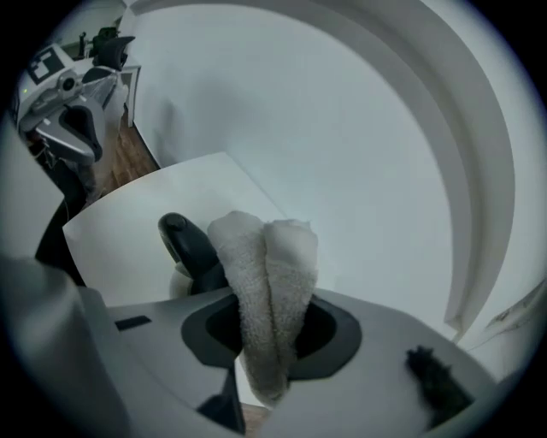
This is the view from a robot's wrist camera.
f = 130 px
**Estimate how far from the lens the spot at (268,198) is. Round it. Answer in a sentence.**
Looking through the camera, the spot at (268,198) is about 53 cm away.

**How far is the spot at (344,130) located from the spot at (299,185)? Round it. Answer in a sentence.**
The distance of the spot at (344,130) from the spot at (299,185) is about 22 cm.

**camera to the spot at (302,247) distance pls
Round it. Answer in a sentence.**
The spot at (302,247) appears at a camera distance of 8 cm.

**I'd like to know the distance between the spot at (302,247) and the spot at (189,299). Round it. Answer in a sentence.**
The spot at (302,247) and the spot at (189,299) are 8 cm apart.

**In the actual world, the spot at (198,263) is how far from the spot at (383,198)? Round it. Answer in a sentence.**
From the spot at (198,263) to the spot at (383,198) it is 46 cm.

**What's the camera depth reading for the spot at (189,299)? Round it. Answer in a sentence.**
Looking through the camera, the spot at (189,299) is about 6 cm away.

